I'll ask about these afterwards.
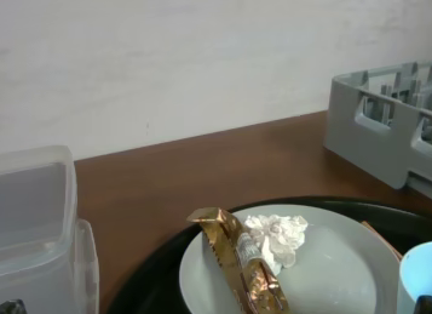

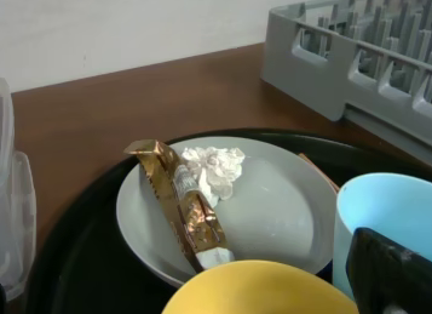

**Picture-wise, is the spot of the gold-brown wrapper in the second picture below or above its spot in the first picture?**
above

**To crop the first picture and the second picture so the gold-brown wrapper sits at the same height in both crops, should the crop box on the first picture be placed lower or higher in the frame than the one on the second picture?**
lower

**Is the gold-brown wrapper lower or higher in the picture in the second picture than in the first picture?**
higher

